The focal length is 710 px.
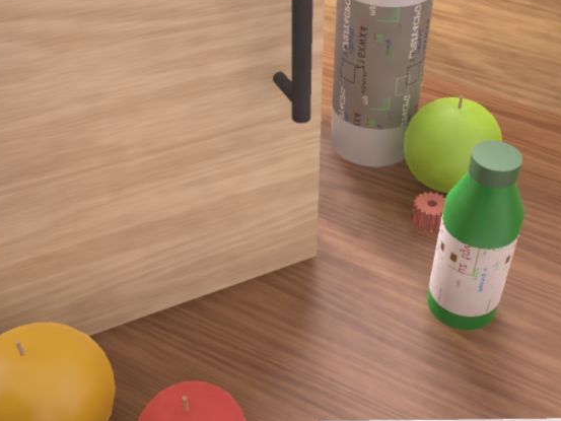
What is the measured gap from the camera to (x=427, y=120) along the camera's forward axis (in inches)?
21.89

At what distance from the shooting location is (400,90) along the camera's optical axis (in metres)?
0.571

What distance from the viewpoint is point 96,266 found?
0.448 m

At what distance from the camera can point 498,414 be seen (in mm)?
433

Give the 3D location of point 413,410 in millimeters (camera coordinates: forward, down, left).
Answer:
(437, 125, -83)

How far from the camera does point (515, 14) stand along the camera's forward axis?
27.74 inches

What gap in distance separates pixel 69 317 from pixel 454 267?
0.817ft

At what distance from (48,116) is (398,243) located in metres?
0.283

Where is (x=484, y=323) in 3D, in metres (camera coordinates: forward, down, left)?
(0.482, 0.078, -0.141)

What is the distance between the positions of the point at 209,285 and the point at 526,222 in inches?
10.23

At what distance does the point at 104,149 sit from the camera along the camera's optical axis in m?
0.399

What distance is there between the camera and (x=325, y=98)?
0.701 meters

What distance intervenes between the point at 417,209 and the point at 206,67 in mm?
229

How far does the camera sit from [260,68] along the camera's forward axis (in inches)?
16.10

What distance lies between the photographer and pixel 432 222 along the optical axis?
549 millimetres

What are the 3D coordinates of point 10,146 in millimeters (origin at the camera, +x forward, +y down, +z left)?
(374, -33, 137)

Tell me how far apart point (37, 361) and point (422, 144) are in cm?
32.3
